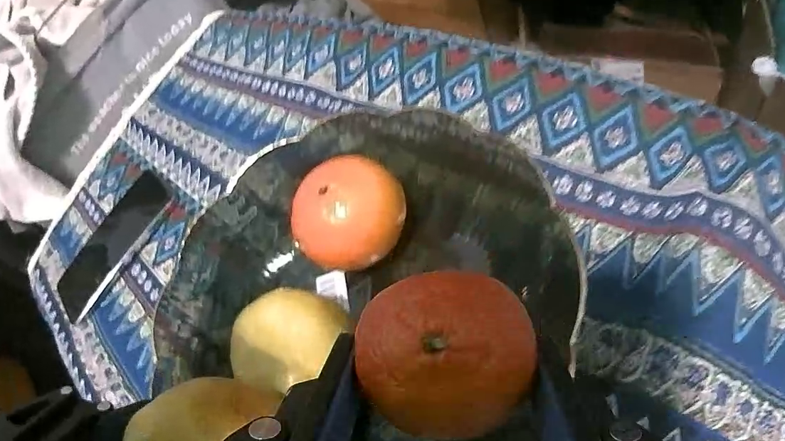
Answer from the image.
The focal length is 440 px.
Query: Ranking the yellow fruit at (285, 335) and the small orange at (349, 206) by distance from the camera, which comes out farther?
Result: the small orange
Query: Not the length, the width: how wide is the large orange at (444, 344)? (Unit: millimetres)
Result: 44mm
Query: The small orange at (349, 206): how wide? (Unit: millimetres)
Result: 65mm
